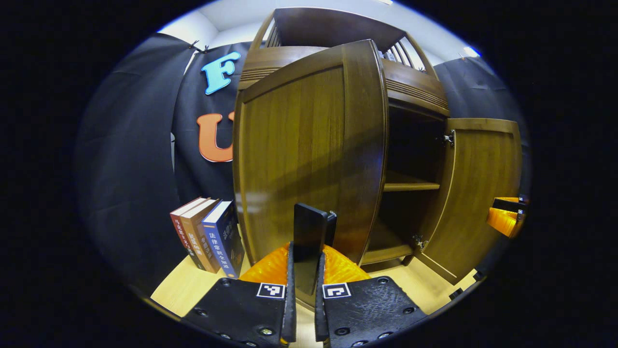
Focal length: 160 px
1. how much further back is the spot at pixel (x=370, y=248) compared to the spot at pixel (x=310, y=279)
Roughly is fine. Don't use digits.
Three hundred sixty millimetres
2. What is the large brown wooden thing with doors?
A cabinet
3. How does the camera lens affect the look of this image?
It gives a curved fisheye view with black around the edges.
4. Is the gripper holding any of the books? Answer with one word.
No
